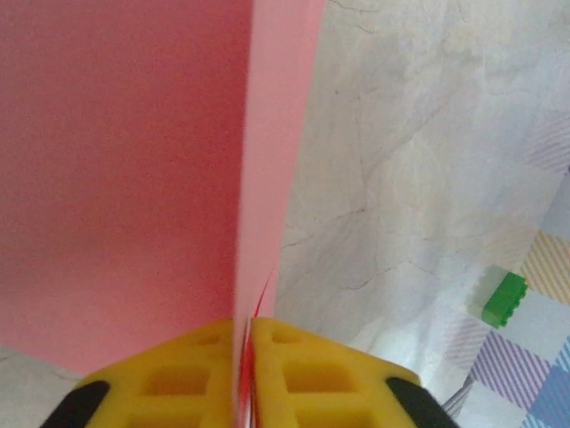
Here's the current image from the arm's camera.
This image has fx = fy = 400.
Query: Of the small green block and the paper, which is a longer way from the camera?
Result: the small green block
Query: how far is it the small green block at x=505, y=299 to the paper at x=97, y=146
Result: 535 millimeters
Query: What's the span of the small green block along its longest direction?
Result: 72 millimeters
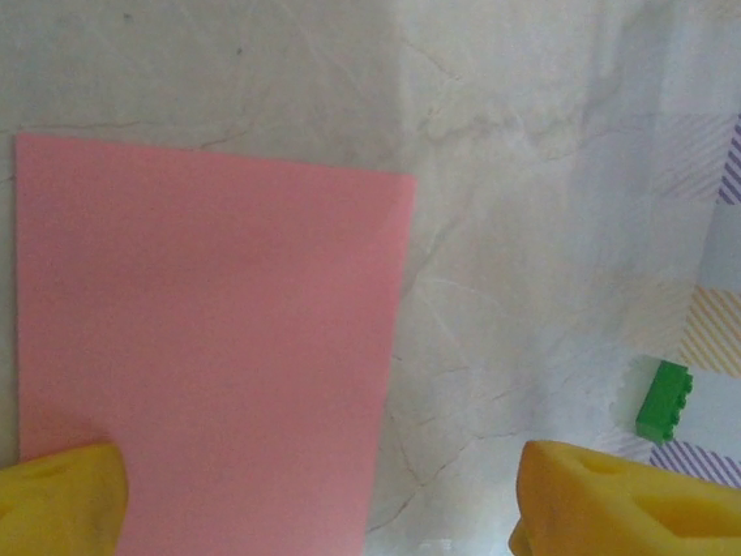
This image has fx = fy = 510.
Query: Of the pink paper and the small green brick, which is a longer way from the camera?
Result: the small green brick
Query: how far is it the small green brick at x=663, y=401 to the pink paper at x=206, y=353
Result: 459 millimeters
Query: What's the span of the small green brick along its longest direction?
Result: 69 millimeters
